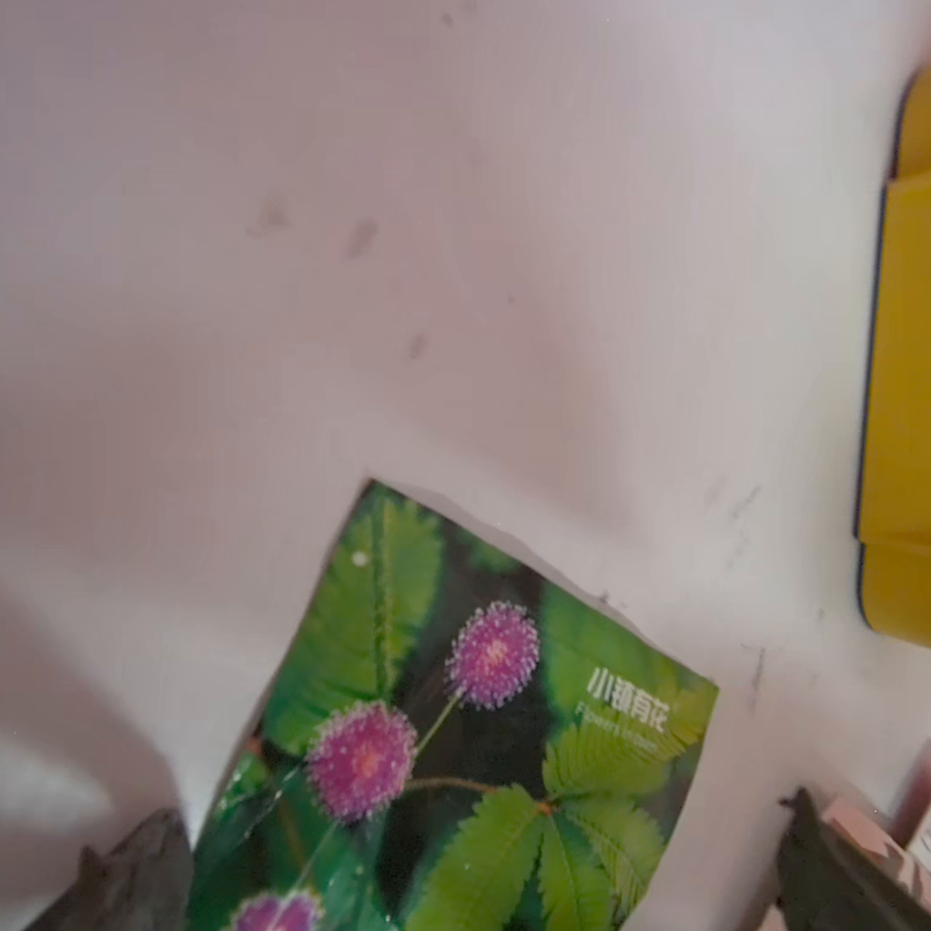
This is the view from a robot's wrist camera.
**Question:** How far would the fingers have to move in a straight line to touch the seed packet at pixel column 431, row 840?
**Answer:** The gap is 0.026 m.

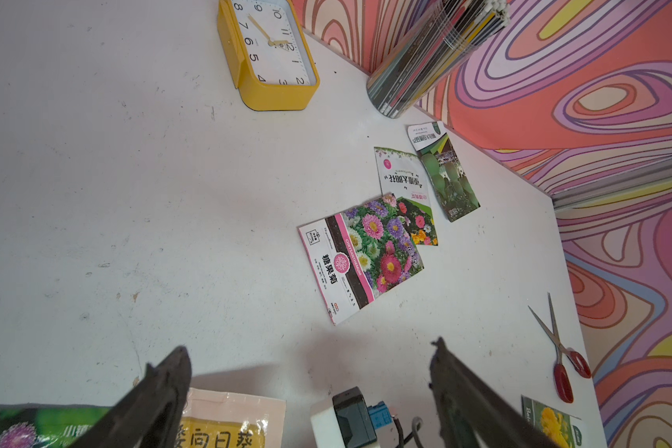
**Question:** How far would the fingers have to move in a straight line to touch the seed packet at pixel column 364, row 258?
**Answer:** The gap is 0.265 m.

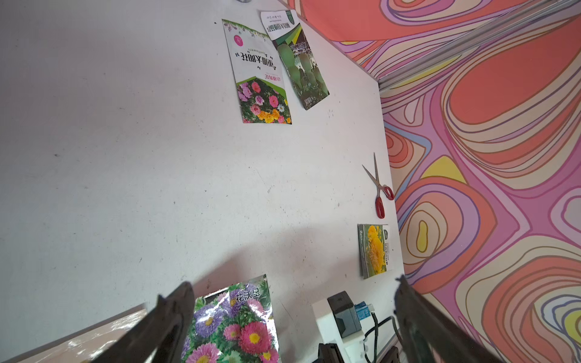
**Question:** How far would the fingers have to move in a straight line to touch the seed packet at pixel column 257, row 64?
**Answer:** The gap is 0.333 m.

